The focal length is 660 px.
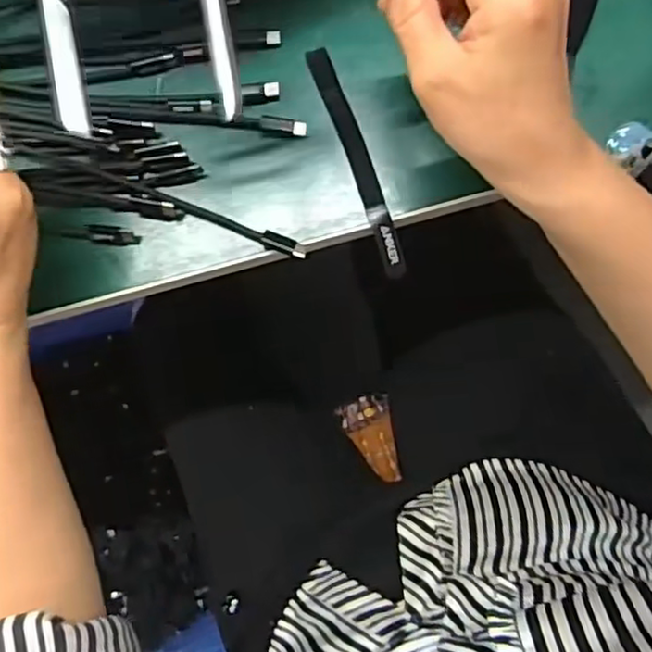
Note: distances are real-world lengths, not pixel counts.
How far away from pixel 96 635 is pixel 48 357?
2.575 ft

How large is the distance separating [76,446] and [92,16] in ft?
2.760

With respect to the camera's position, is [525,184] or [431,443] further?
[431,443]

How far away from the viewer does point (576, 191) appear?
0.972ft

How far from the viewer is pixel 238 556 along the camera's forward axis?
1.776 feet

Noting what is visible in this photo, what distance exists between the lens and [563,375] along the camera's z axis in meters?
0.551

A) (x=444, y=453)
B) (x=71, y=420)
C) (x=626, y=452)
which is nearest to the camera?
(x=626, y=452)

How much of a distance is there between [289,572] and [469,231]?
0.326 meters

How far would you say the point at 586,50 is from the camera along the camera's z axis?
372 mm

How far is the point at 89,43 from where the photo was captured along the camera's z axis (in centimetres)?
38.4

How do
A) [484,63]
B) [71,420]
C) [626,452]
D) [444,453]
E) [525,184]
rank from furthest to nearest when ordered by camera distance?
1. [71,420]
2. [444,453]
3. [626,452]
4. [525,184]
5. [484,63]

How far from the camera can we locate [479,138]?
0.938 ft

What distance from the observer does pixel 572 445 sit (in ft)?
1.813

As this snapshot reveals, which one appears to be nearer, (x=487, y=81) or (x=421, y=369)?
(x=487, y=81)

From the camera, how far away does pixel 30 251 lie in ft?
1.072

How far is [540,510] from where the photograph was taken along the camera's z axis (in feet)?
1.445

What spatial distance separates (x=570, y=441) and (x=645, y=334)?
0.770ft

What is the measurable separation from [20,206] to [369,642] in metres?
0.317

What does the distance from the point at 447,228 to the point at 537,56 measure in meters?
0.347

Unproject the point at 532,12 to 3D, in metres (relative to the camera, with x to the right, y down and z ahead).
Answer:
(0.080, -0.121, 0.256)

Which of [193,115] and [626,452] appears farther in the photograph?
[626,452]

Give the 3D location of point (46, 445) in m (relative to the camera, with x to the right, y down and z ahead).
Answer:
(-0.149, 0.064, 0.355)

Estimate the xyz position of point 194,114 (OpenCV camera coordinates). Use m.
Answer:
(-0.075, -0.120, 0.378)
